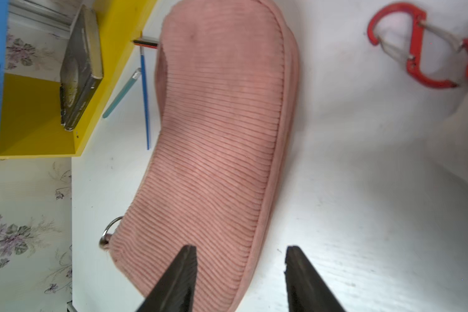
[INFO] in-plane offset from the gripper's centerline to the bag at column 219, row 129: Left by 1.4 centimeters, then up by 2.2 centimeters.
